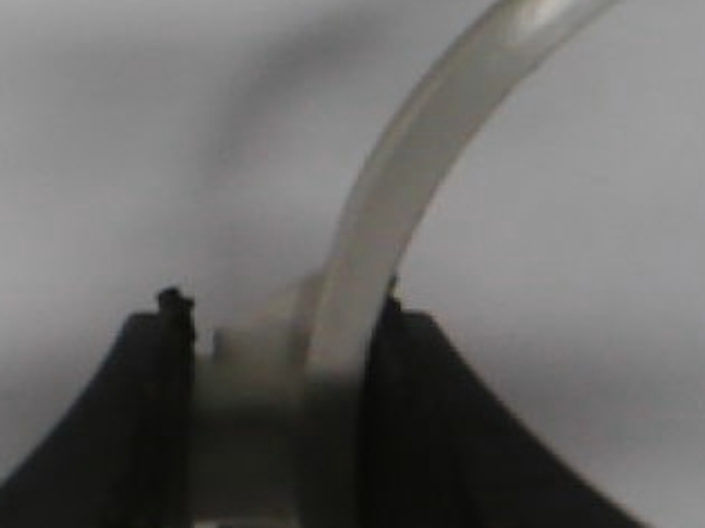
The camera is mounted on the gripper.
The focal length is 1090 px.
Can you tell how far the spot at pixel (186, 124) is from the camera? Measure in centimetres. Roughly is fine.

20 cm

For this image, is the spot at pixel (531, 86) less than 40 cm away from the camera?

yes

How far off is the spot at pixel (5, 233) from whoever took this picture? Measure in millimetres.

197 mm

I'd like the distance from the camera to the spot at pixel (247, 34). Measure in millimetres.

202 mm

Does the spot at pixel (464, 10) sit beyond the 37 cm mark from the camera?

no

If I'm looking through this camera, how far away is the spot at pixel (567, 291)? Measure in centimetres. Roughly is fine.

22 cm

